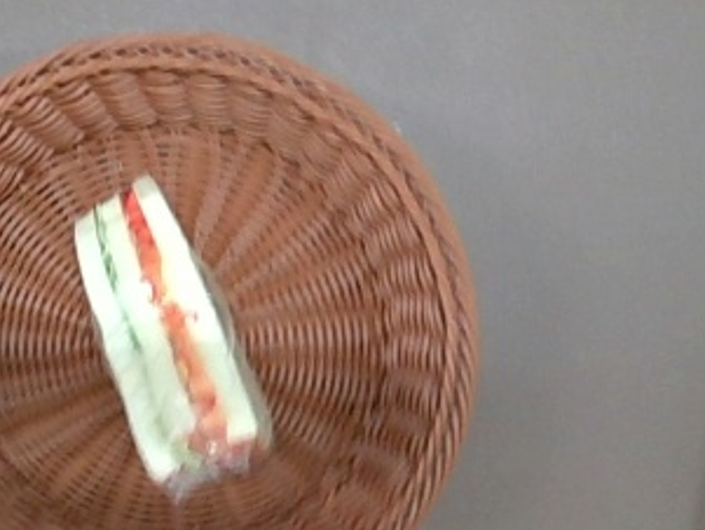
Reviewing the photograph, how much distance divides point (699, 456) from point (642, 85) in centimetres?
20.0

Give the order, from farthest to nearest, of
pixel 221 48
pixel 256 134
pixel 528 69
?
pixel 528 69
pixel 256 134
pixel 221 48

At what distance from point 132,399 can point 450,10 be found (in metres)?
0.255

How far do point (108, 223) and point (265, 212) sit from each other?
80 mm

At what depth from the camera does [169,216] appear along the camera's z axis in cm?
41.4

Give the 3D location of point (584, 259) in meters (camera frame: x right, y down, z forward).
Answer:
(0.119, -0.002, 0.500)

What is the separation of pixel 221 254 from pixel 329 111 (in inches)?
3.61

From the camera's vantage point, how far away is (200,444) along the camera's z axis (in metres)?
0.354

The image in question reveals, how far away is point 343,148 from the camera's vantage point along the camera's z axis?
1.412 ft

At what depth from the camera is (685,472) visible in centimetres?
51.7

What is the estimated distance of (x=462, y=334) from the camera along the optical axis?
432 mm

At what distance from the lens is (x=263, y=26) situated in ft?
1.538

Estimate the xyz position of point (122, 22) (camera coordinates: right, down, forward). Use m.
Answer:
(-0.116, -0.122, 0.459)

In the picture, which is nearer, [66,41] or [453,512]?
[66,41]

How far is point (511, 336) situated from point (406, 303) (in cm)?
7.4

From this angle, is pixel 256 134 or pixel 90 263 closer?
pixel 90 263

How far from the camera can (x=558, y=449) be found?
506 millimetres

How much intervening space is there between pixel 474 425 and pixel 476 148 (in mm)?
146

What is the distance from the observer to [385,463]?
454mm

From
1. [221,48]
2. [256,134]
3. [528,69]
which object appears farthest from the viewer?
[528,69]

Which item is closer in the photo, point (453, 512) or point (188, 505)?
point (188, 505)

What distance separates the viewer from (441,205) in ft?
1.396

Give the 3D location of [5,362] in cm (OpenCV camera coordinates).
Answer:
(-18.0, 5.0, 45.1)
